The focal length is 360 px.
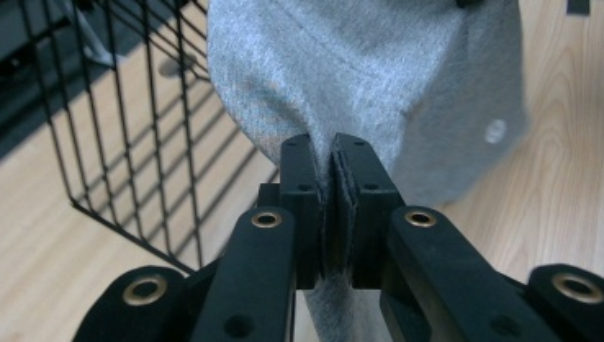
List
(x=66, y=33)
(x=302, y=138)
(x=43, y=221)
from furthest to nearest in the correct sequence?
(x=66, y=33) > (x=43, y=221) > (x=302, y=138)

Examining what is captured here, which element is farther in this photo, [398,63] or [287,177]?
[398,63]

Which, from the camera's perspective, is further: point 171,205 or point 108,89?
point 108,89

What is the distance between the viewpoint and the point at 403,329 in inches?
2.77

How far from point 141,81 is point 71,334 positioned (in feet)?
0.952

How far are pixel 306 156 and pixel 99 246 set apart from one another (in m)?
0.264

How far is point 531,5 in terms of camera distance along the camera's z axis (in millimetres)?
407

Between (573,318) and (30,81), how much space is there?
2.159m

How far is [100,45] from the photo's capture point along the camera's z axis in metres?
1.625

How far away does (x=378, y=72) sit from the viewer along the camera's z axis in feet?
0.536

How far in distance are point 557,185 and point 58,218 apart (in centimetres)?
41.7

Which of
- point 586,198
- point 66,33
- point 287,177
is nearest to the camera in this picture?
point 287,177

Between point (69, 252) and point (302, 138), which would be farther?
point (69, 252)

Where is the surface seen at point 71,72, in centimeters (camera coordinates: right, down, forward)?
(-109.5, -46.6, 166.1)

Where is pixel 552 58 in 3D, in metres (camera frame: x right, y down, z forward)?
(0.248, -0.112, 0.352)

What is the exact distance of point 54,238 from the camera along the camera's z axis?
11.95 inches

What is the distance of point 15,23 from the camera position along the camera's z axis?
53.38 inches

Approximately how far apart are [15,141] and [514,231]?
176.8 cm

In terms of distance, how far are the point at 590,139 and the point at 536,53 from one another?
4.67 inches

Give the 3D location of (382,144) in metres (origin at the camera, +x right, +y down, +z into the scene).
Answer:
(0.033, -0.011, 0.146)

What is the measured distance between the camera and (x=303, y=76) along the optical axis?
0.127 metres

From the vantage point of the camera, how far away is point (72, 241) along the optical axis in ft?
0.979

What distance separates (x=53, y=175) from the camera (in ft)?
1.152
